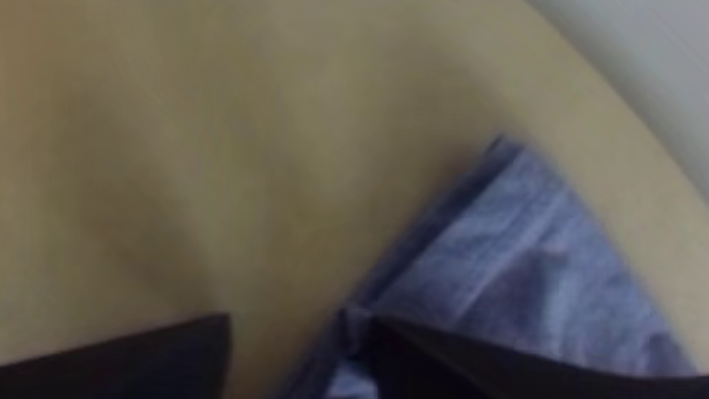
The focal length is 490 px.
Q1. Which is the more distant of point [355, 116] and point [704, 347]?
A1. point [704, 347]

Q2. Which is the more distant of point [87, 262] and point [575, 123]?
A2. point [575, 123]

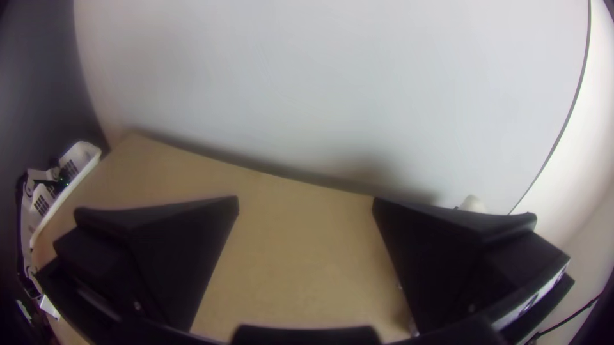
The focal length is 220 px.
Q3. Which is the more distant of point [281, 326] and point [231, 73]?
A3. point [231, 73]

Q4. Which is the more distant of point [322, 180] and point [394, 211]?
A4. point [322, 180]

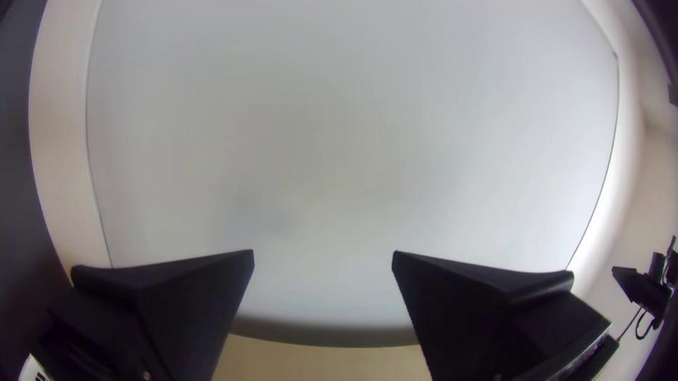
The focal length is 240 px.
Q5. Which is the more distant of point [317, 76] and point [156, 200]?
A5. point [156, 200]

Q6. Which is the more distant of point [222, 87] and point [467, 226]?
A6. point [467, 226]

